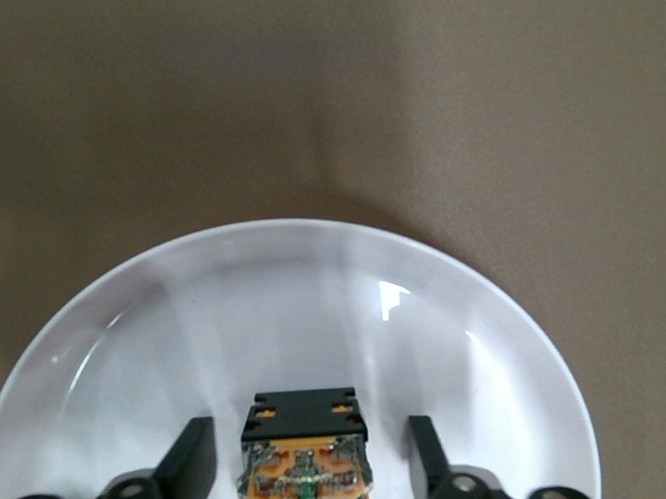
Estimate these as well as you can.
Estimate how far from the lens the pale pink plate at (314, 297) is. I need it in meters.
Around 0.141 meters
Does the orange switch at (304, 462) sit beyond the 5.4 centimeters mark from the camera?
Yes
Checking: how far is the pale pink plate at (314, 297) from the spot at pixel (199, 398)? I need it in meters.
Around 0.048 meters
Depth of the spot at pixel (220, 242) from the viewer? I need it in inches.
Around 5.2 inches
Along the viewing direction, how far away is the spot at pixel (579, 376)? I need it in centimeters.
Around 15.3 centimeters
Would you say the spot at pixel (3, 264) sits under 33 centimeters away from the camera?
Yes
